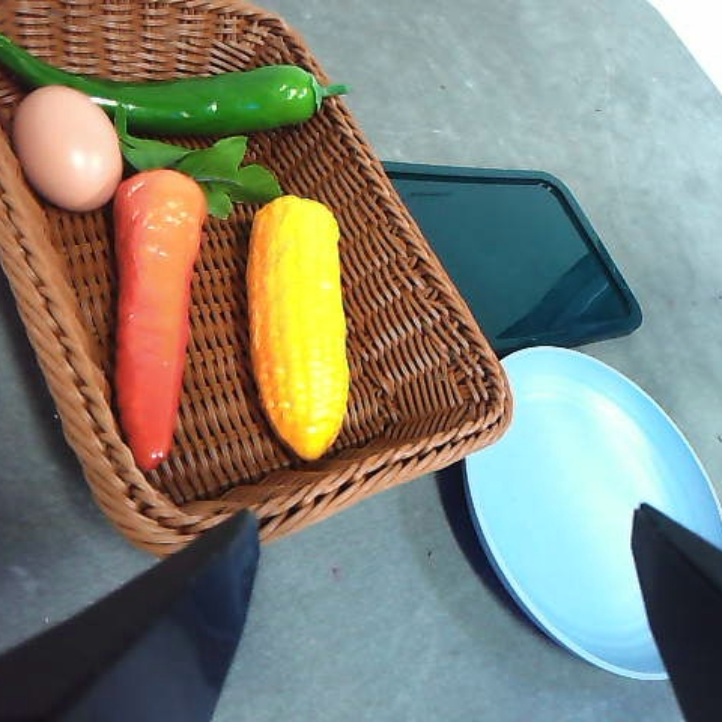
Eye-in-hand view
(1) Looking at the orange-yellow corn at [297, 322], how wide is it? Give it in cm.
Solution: 4.3
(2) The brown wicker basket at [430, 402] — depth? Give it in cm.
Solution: 35.8
